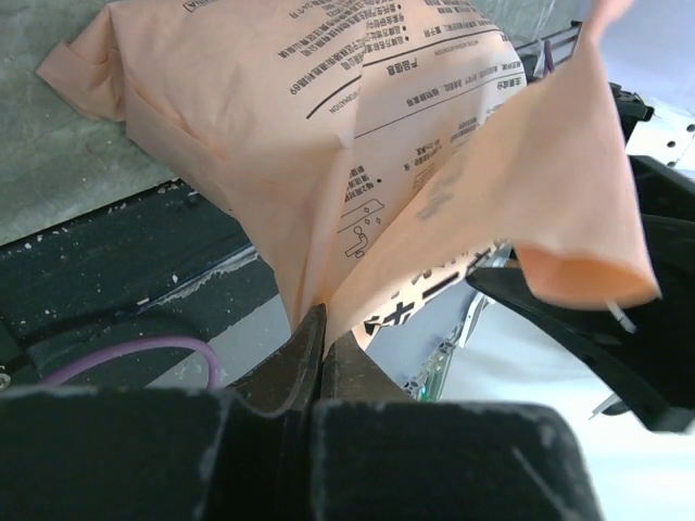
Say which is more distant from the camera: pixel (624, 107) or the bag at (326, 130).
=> pixel (624, 107)
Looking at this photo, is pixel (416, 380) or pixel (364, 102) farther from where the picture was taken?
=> pixel (416, 380)
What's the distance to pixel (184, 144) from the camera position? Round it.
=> around 16 cm
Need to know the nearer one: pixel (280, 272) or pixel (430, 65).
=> pixel (280, 272)
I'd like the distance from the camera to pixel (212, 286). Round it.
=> around 27 cm
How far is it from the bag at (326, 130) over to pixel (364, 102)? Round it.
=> around 2 cm
